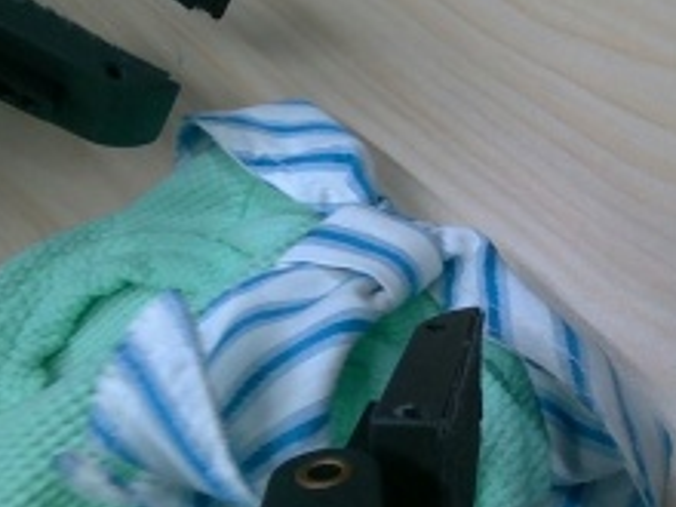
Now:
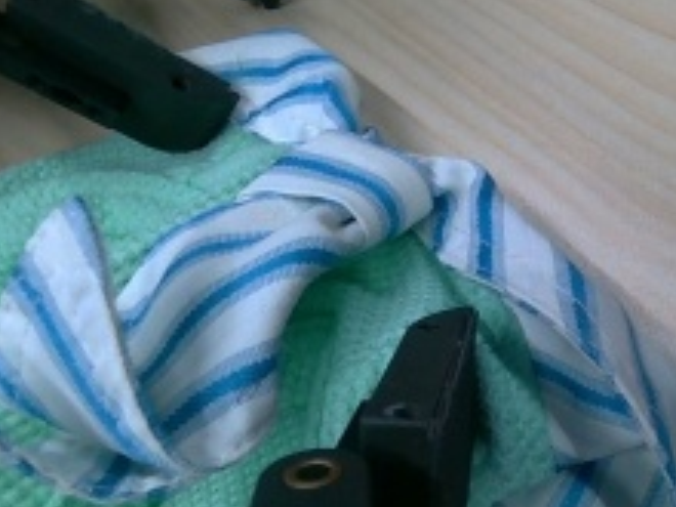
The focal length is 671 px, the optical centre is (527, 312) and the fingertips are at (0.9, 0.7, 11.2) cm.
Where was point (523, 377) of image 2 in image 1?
[529, 408]
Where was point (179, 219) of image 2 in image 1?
[228, 285]
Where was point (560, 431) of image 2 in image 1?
[558, 457]
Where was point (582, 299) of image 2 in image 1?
[576, 355]
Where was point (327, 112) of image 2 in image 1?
[349, 184]
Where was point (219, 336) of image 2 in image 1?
[282, 395]
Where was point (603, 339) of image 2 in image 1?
[593, 388]
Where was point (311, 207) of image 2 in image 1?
[348, 280]
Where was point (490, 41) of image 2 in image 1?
[486, 116]
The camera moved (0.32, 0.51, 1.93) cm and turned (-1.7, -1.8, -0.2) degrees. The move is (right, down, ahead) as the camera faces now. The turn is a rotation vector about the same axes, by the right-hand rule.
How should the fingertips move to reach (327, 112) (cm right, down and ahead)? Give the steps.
Match in image 1: (349, 184)
Lens distortion: small
Without the rotation = (349, 184) rotated by (1.7, 1.8, 0.2) degrees = (371, 164)
Parallax in y = 164 − 112 = 52 px
Pixels from centre = 164 − 312 = -148 px
Depth = (focal length × move down − pixels from centre × move ahead) ÷ parallax = (671 × 0.51 − (-148) × 1.93) ÷ 52 = (342.21 − (-285.64)) ÷ 52 = 627.85 ÷ 52 = 12.1 cm
Right of the camera = (x − centre x) × depth ÷ focal length = (327 − 527) × 12.1 ÷ 671 = -3.6 cm
Down from the camera = (y − centre y) × depth ÷ focal length = (112 − 312) × 12.1 ÷ 671 = -3.6 cm
From the fingertips = (right, down, depth) − fingertips = (-3.6, -3.6, 12.1) − (0.9, 0.7, 11.2) = (-4.5, -4.3, 0.9) cm
Between the fingers? no
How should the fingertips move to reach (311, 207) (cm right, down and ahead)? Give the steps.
Match in image 1: (348, 280)
Lens distortion: small
Without the rotation = (348, 280) rotated by (1.7, 1.8, 0.2) degrees = (370, 260)
Parallax in x = 370 − 311 = 59 px
Pixels from centre = 370 − 527 = -157 px
Depth = (focal length × move right − pixels from centre × move ahead) ÷ parallax = (671 × 0.32 − (-157) × 1.93) ÷ 59 = (214.72 − (-303.01)) ÷ 59 = 517.73 ÷ 59 = 8.8 cm
Right of the camera = (x − centre x) × depth ÷ focal length = (311 − 527) × 8.8 ÷ 671 = -2.8 cm
Down from the camera = (y − centre y) × depth ÷ focal length = (207 − 312) × 8.8 ÷ 671 = -1.4 cm
From the fingertips = (right, down, depth) − fingertips = (-2.8, -1.4, 8.8) − (0.9, 0.7, 11.2) = (-3.7, -2.1, -2.4) cm
Between the fingers? no
